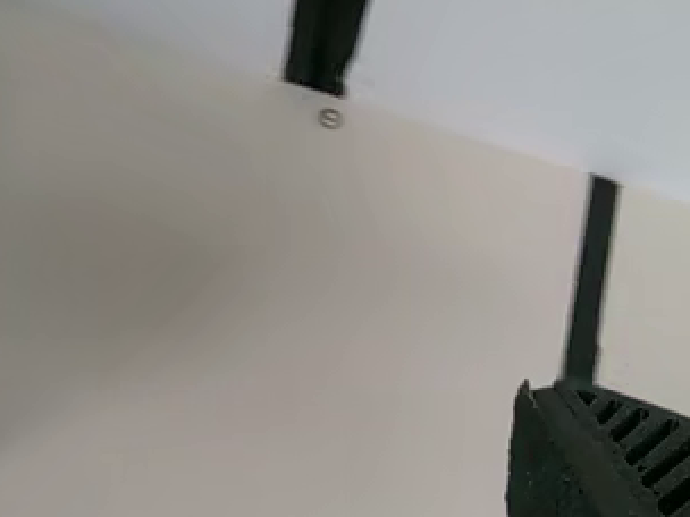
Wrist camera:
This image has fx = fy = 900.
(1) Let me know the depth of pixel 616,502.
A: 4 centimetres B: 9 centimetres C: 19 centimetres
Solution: B: 9 centimetres
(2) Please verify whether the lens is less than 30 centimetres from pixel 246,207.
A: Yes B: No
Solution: B: No
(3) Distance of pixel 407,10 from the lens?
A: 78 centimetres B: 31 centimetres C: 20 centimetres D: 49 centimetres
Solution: D: 49 centimetres
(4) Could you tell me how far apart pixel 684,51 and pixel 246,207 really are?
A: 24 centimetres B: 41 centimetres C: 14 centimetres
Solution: A: 24 centimetres
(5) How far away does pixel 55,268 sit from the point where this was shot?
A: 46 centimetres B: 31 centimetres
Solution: A: 46 centimetres
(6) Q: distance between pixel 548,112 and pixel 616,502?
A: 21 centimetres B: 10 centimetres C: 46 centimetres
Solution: C: 46 centimetres
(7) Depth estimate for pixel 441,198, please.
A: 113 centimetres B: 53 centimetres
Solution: B: 53 centimetres
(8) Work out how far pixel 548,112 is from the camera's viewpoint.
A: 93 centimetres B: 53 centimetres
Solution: B: 53 centimetres
